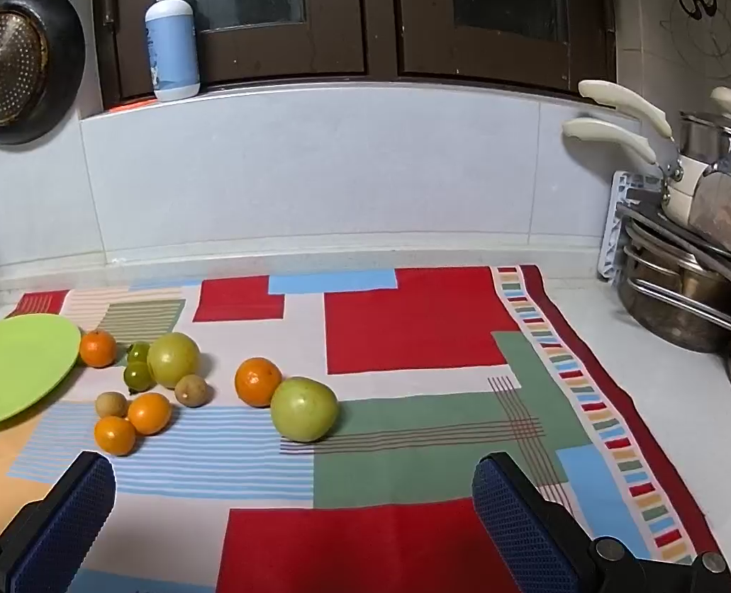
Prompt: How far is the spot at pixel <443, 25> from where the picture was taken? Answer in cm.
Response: Looks like 50.5 cm.

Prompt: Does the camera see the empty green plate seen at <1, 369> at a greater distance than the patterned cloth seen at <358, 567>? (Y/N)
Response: Y.

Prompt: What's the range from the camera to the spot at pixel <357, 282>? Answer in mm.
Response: 540 mm from the camera.

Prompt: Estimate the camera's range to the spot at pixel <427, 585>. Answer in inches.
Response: Depth: 8.4 in.

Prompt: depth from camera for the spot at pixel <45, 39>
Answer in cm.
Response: 34.1 cm or so.

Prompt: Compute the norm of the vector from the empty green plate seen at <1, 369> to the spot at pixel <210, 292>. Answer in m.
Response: Looks like 0.277 m.

